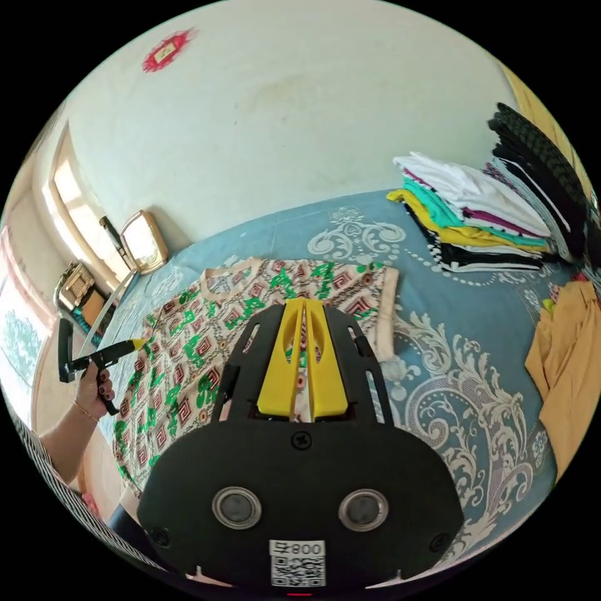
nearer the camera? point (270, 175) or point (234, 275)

point (234, 275)

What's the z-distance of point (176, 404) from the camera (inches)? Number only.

11.0

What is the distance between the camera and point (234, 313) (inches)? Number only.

15.8

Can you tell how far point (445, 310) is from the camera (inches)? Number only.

9.6

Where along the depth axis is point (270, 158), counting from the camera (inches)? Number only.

23.0

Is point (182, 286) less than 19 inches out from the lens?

no

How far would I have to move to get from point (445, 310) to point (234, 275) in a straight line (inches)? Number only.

21.2

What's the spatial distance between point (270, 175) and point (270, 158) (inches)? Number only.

3.2

